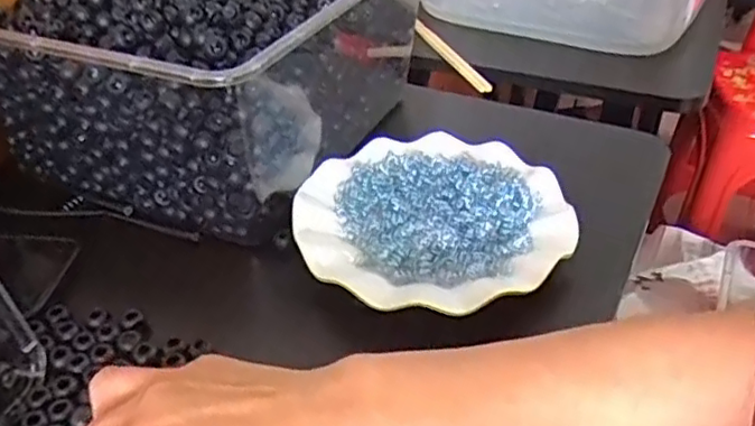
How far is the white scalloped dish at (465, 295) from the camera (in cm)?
47.1
